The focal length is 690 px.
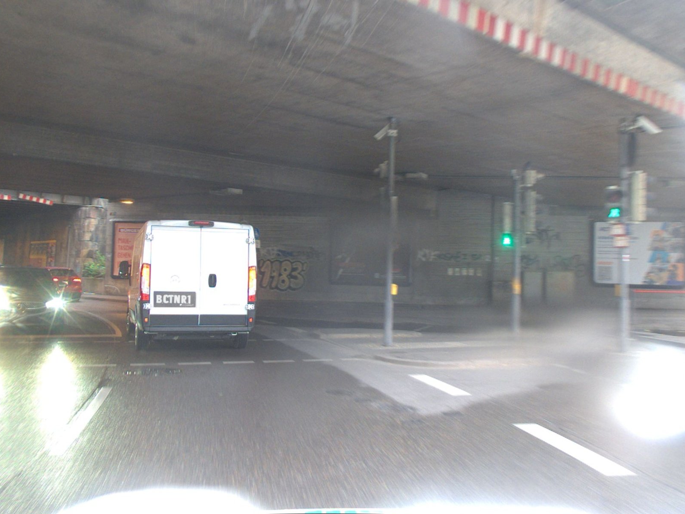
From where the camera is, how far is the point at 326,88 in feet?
37.9

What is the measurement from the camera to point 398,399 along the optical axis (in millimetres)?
7617

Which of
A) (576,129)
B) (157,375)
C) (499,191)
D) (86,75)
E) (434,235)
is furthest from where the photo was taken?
(434,235)

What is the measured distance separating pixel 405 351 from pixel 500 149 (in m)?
7.17

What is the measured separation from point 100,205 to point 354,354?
2880 cm

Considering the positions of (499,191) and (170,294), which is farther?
(499,191)

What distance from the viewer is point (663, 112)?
12.3m

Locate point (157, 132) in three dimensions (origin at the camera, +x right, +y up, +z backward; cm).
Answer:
(-439, 280, -1624)

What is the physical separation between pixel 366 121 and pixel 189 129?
4.32m

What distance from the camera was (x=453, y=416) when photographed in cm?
687

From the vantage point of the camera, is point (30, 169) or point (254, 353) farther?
point (30, 169)

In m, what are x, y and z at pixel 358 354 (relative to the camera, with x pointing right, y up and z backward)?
(0.29, -1.62, -12.13)

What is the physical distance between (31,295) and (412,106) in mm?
9070

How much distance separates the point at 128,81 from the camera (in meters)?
11.5

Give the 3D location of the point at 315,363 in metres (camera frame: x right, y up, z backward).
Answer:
(-0.42, -1.56, -10.67)

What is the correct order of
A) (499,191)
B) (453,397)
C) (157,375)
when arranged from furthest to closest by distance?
(499,191) → (157,375) → (453,397)

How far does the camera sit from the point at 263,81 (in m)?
11.3

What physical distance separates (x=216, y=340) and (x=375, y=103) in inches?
195

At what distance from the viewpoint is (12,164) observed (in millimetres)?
20887

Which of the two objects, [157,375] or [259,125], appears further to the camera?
[259,125]

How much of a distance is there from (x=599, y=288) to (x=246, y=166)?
52.2 ft

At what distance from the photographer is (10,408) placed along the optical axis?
6932mm

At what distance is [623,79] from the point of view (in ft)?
36.1
